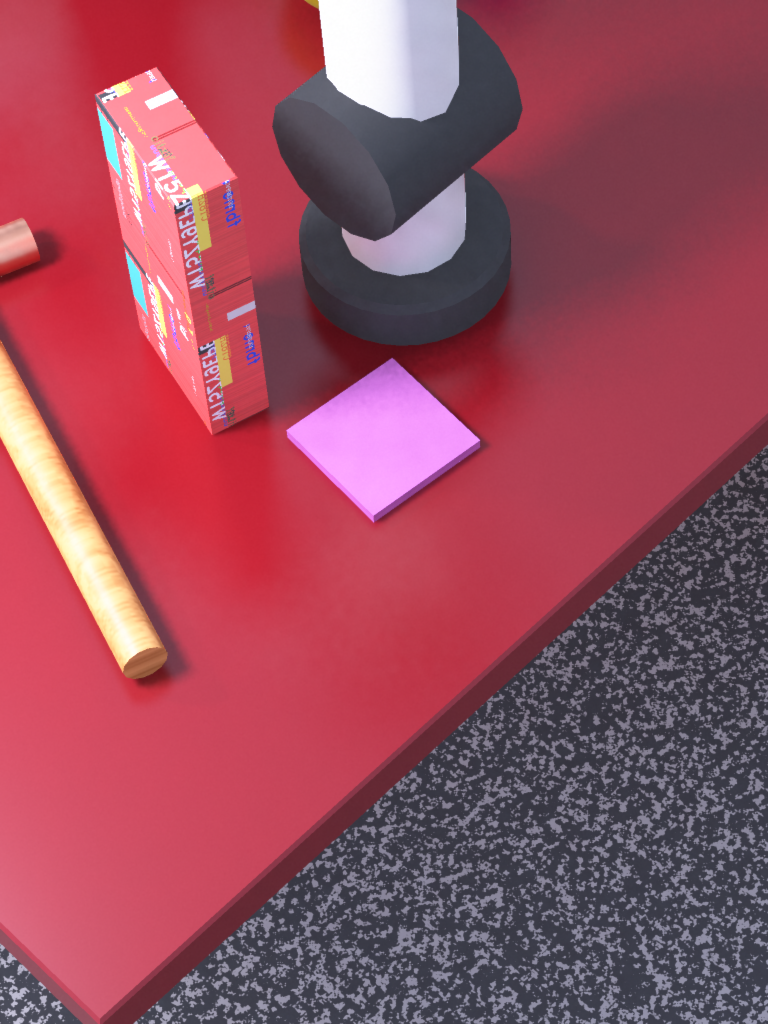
The tile at (383,439) closer than the spot at (684,653)?

Yes

What is the distance between the camera and the box at (185,248) in metres?

1.37

Seen from the camera, which is farther off, the spot at (149,571) or the spot at (677,659)?

spot at (677,659)

Along the viewing direction, how far away is the spot at (395,831) in metres?

2.14

From this vantage point, how far off is the spot at (235,261) in metres?

1.40

What's the straight distance from the tile at (383,439) over to the box at (185,248) in metres?

0.18

Distance of the spot at (29,442) from the lens in metres?

1.47

